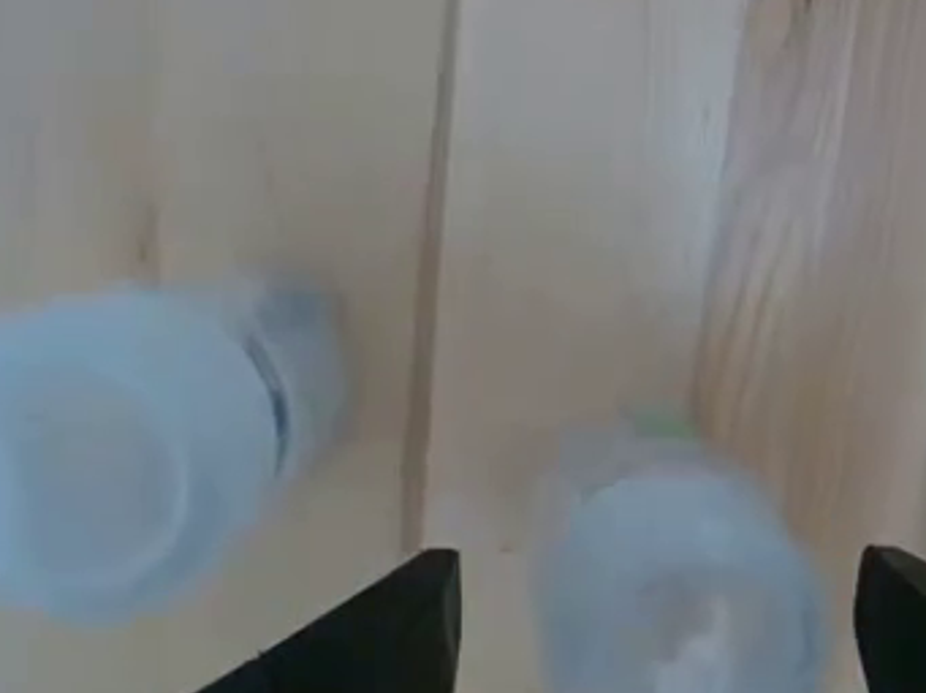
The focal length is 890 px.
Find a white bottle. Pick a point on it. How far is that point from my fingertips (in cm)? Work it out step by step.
Where the fingertips would meet: pixel (660, 594), depth ≈ 10.9 cm
White bottle: pixel (115, 419), depth ≈ 8.2 cm
Forward = object depth - fingertip depth = 8.2 - 10.9 = -2.7 cm
Right of the fingertips ≈ -5.3 cm
Down from the fingertips ≈ -2.1 cm
Total distance = √(forward² + right² + down²) = √((-2.7)² + (-5.3)² + (-2.1)²) = 6.3 cm
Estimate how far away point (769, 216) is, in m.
0.142
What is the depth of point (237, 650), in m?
0.151
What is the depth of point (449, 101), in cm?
13.4
